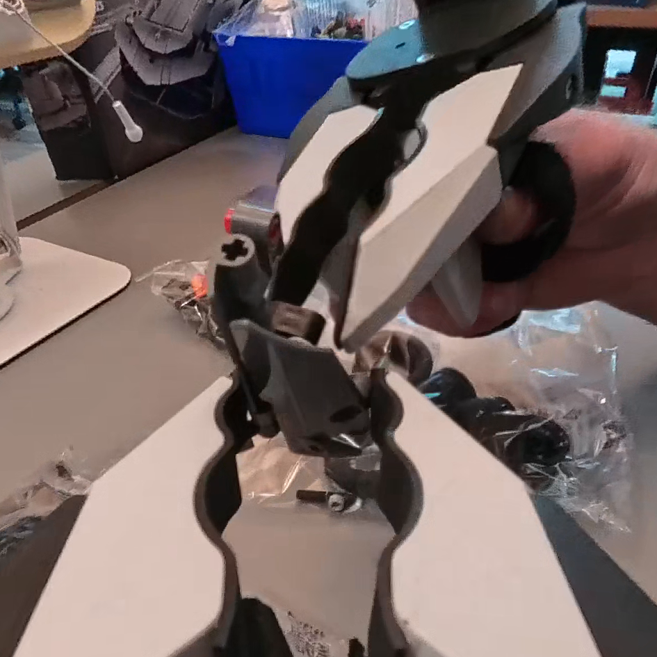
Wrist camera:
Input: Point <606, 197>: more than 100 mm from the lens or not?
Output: yes
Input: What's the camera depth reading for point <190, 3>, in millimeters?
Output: 680
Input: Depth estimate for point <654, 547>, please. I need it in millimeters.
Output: 233
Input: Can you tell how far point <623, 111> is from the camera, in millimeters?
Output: 2386
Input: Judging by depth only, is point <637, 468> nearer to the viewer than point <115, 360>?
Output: yes
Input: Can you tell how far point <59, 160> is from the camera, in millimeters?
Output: 636
